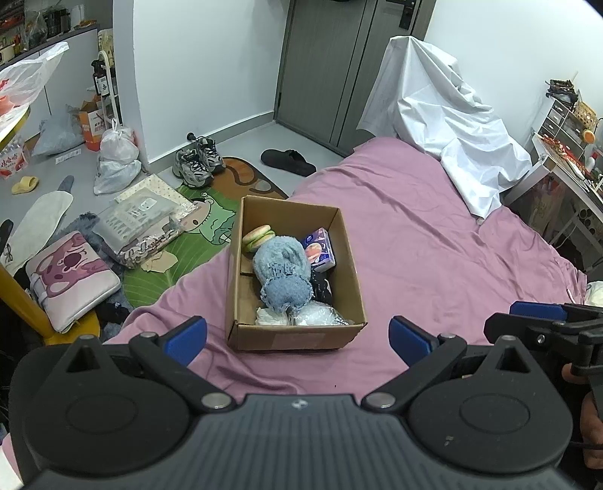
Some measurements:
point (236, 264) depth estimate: 12 inches
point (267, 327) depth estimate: 11 inches
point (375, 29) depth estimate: 37 inches
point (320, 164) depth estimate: 55 inches
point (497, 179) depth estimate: 28 inches
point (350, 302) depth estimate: 13 inches
